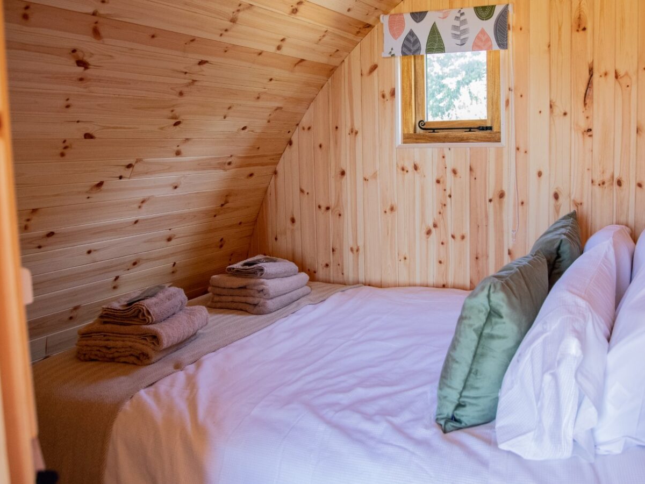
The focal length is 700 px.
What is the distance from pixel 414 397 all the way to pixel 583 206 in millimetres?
1591

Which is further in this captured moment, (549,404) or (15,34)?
(15,34)

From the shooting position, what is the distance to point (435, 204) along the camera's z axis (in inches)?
137

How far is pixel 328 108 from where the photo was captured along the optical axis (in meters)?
3.63

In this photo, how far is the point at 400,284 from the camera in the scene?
3620 millimetres

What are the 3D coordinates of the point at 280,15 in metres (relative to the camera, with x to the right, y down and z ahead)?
(-0.16, -0.88, 2.73)

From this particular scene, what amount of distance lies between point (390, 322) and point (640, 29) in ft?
5.44

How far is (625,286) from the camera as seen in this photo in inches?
91.1

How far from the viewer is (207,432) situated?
6.16 feet

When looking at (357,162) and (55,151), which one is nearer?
(55,151)

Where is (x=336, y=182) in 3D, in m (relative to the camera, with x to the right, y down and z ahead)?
(0.07, -0.31, 3.69)

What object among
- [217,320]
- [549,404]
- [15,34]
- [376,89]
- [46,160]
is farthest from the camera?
[376,89]

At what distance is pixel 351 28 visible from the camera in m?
3.30

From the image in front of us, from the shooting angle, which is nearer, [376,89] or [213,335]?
[213,335]

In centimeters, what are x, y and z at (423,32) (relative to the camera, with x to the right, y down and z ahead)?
(48, -100, 331)

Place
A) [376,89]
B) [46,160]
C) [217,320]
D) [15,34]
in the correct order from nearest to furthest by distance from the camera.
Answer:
[15,34] < [46,160] < [217,320] < [376,89]

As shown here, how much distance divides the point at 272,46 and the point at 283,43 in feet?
0.24

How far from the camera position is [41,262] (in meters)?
2.70

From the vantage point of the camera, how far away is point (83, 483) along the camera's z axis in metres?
1.96

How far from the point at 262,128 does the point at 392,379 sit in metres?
1.64

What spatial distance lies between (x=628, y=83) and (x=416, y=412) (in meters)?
1.94

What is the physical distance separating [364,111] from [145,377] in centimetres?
187

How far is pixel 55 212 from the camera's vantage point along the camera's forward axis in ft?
8.48
